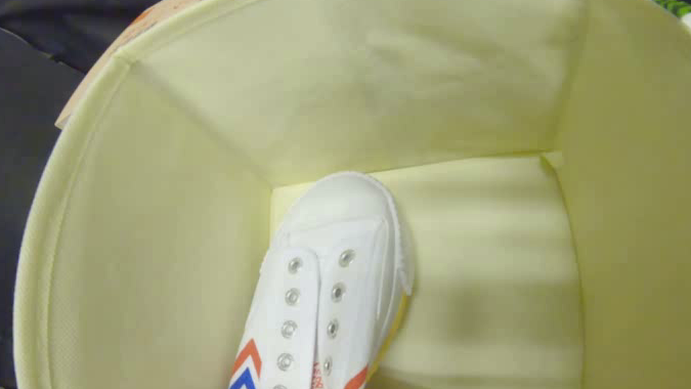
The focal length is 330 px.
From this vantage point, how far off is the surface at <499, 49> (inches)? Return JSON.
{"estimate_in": 5.0}

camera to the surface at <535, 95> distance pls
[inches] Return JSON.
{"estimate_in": 5.9}

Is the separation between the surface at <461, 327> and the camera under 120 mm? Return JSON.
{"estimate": false}

